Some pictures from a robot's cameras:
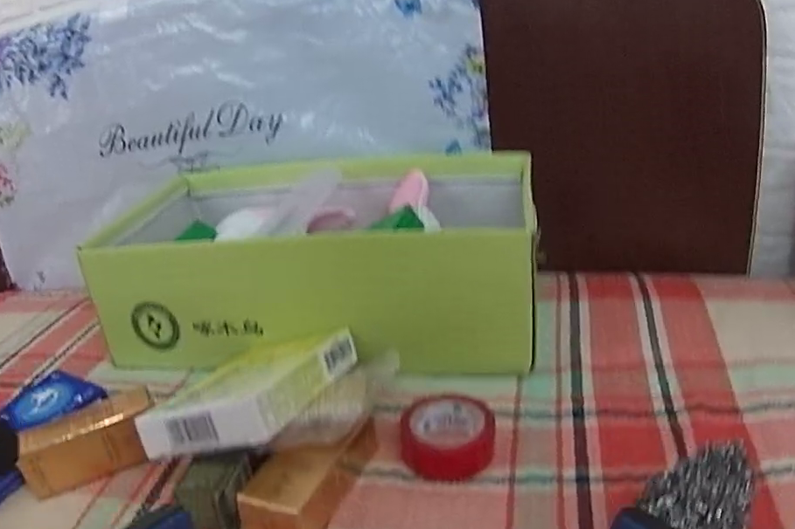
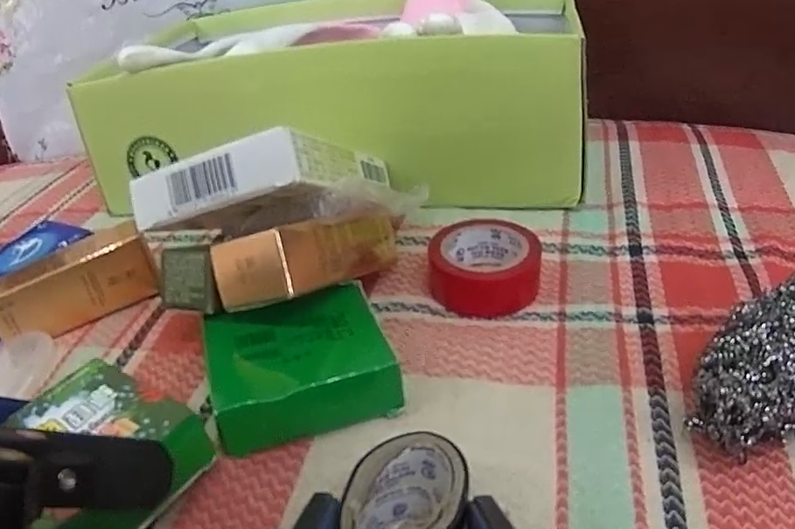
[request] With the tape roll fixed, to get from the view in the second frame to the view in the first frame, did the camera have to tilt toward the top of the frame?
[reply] yes
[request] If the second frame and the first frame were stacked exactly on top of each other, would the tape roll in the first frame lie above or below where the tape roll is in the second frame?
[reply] below
